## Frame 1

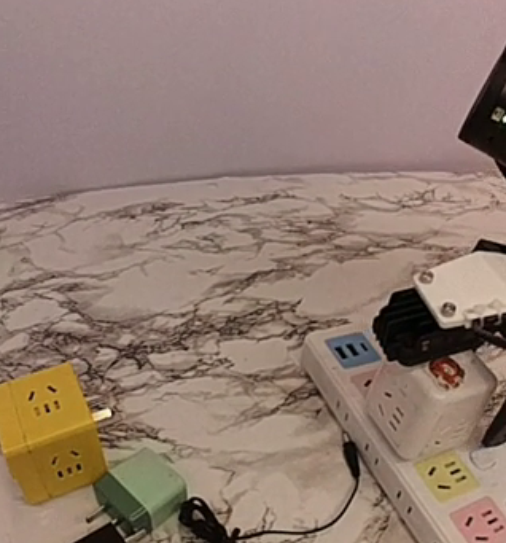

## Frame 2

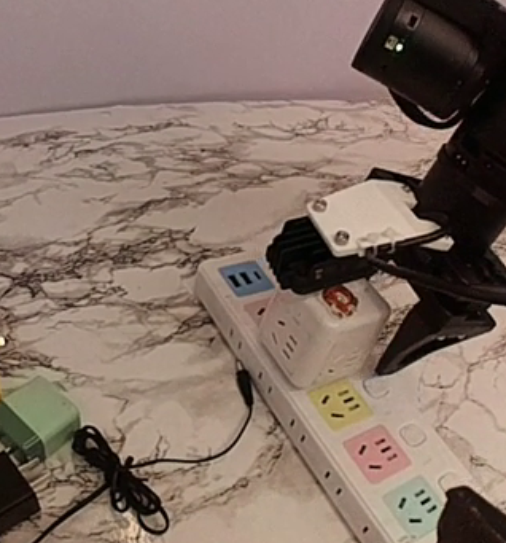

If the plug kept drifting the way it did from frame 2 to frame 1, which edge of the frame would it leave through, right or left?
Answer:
right
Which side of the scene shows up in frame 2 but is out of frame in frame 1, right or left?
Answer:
right
